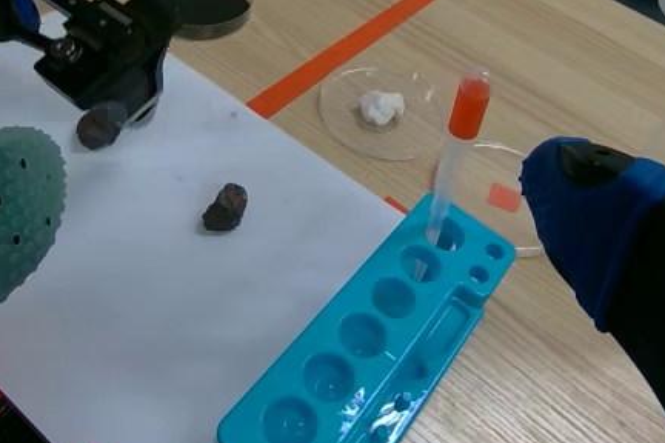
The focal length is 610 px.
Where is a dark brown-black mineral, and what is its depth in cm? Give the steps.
Position in the image: (223, 214)
Opposite edges: (211, 231), (244, 188)
Size in pixels = sqrt((244 - 211)**2 + (231 - 188)**2) = 54 px
Real size ~ 2.9 cm
Depth = focal length * real size / size in pixels = 610 * 2.9 / 54 = 32.8 cm
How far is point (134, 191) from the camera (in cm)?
34.6
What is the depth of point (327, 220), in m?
0.358
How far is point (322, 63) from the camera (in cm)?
45.6
